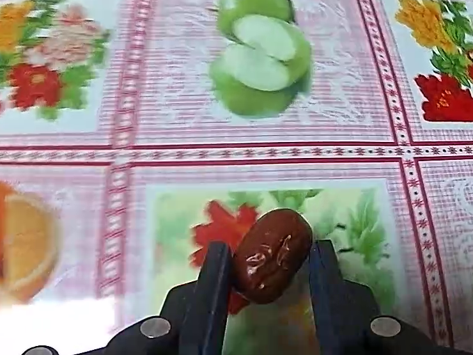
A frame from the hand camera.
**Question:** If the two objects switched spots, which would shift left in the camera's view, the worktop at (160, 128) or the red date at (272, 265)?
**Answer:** the red date

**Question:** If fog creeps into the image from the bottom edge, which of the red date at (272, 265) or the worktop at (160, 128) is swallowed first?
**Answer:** the red date

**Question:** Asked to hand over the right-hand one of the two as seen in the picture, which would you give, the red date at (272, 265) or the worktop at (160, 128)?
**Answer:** the red date

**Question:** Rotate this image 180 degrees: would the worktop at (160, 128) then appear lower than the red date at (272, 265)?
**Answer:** yes

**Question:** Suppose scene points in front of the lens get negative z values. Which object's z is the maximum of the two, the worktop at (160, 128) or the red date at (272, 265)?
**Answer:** the red date

